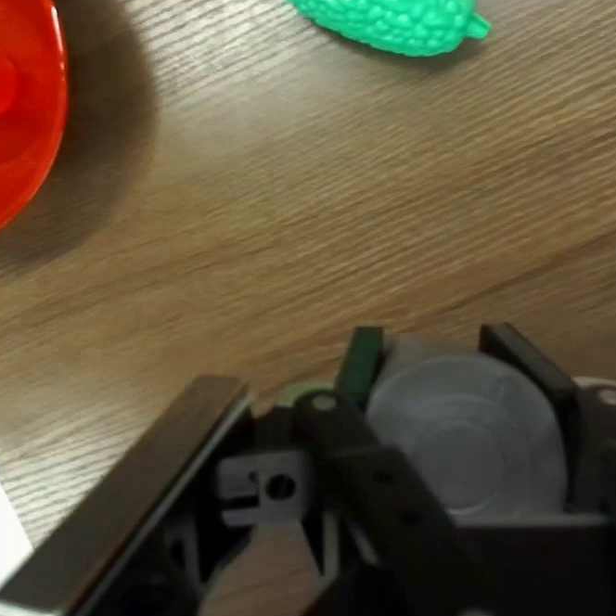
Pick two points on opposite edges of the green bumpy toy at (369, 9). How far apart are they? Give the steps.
True size ≈ 7.4 cm
Endpoints: (297, 9), (474, 9)
Size in the image = 474 - 297 = 177 px
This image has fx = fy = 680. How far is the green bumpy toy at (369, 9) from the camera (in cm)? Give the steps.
Depth = focal length * true size / size in the image = 680 * 7.4 / 177 = 28.4 cm
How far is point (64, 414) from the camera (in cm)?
38.2
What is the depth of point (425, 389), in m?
0.129
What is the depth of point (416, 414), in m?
0.125
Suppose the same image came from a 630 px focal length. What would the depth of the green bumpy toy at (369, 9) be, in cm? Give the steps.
Depth = focal length * true size / size in the image = 630 * 7.4 / 177 = 26.3 cm
